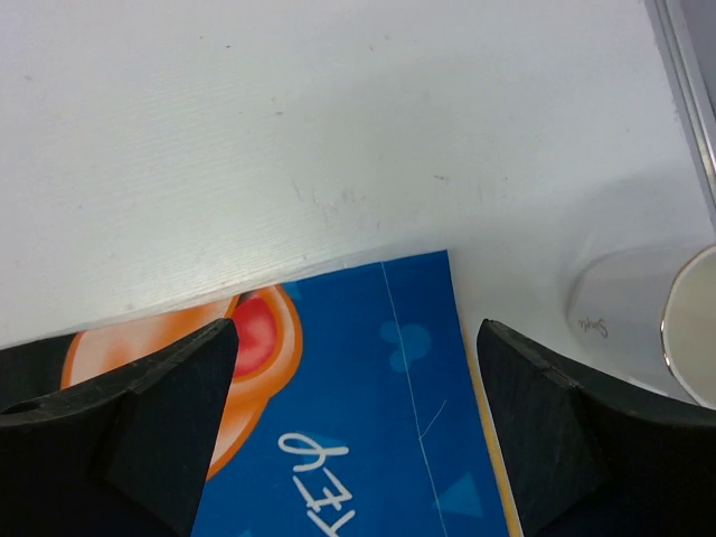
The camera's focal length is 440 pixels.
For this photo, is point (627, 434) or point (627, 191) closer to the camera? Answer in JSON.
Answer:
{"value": "point (627, 434)"}
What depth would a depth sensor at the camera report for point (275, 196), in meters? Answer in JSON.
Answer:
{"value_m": 0.304}
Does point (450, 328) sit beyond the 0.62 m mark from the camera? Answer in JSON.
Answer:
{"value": false}
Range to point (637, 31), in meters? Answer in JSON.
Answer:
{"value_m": 0.310}
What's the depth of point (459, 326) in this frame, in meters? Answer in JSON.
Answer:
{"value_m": 0.301}
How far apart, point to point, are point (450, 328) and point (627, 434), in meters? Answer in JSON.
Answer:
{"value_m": 0.238}
